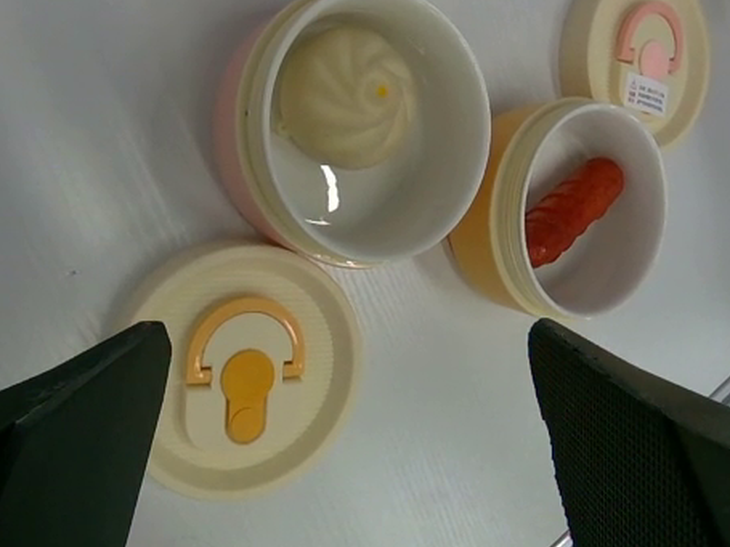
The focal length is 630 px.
Judge whether the point at (689, 151) lies more than 65 centimetres away from the camera.
no
How far back is the point at (645, 226) relative to the point at (39, 257), as seen by the camera, in centimeters?
11.1
Depth comparison between the point at (490, 90) and the point at (154, 60): which is farther?
point at (490, 90)
Which of the point at (632, 50) or the point at (348, 100) is the shorter distance from the camera?
point at (348, 100)
Please determine how far apart the point at (154, 60) and the point at (348, 100) are. [centimeters]
8.2
